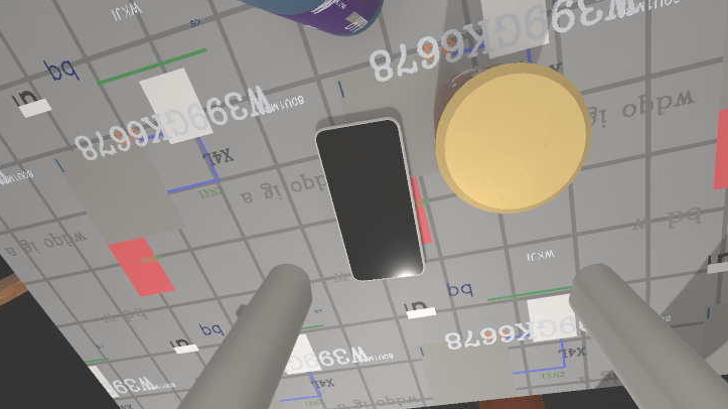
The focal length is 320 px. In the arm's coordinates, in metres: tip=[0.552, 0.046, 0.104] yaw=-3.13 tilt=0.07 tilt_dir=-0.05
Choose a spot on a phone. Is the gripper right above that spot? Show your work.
Phone: at (373, 197)
Going straight down, the gripper lands at: (434, 152)
Offset right in the picture ≈ -0.051 m
Offset up in the picture ≈ -0.038 m
Picture right, in the arm's axes = (cos(yaw), sin(yaw)) = (cos(-3.13), sin(-3.13)) = (-1.000, -0.012)
Picture up, in the arm's axes = (-sin(yaw), cos(yaw)) = (0.012, -1.000)
Move = offset right · picture right + offset up · picture up = -0.051 · (-1.000, -0.012) + (-0.038) · (0.012, -1.000) = (0.051, 0.039) m
Target = tip + move = (0.552, 0.046) + (0.051, 0.039) = (0.603, 0.085) m
Length of the move = √(0.051² + 0.039²) = 0.064 m
Lined up (within 0.02 m)? 0.064 ≥ 0.02, so no
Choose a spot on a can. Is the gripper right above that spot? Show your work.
Can: at (510, 135)
Going straight down, the gripper lands at: (434, 152)
Offset right in the picture ≈ 0.028 m
Offset up in the picture ≈ 0.038 m
Picture right, in the arm's axes = (cos(yaw), sin(yaw)) = (cos(-3.13), sin(-3.13)) = (-1.000, -0.012)
Picture up, in the arm's axes = (-sin(yaw), cos(yaw)) = (0.012, -1.000)
Move = offset right · picture right + offset up · picture up = 0.028 · (-1.000, -0.012) + 0.038 · (0.012, -1.000) = (-0.028, -0.038) m
Target = tip + move = (0.552, 0.046) + (-0.028, -0.038) = (0.524, 0.008) m
Length of the move = √((-0.028)² + (-0.038)²) = 0.047 m
Lined up (within 0.02 m)? 0.047 ≥ 0.02, so no
